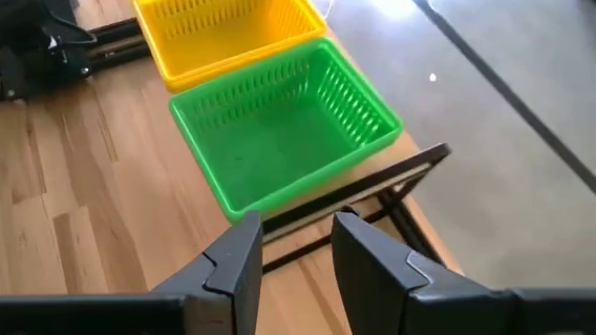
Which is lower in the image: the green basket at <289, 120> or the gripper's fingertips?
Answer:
the gripper's fingertips
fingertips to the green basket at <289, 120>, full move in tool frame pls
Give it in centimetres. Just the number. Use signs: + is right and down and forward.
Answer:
1.0, 2.1, 23.1
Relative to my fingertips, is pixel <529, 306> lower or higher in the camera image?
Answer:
lower
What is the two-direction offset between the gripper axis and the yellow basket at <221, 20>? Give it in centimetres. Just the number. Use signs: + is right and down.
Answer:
-6.2, -7.3
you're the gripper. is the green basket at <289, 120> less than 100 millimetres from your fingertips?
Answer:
no
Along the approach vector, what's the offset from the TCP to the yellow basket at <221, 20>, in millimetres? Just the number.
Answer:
316
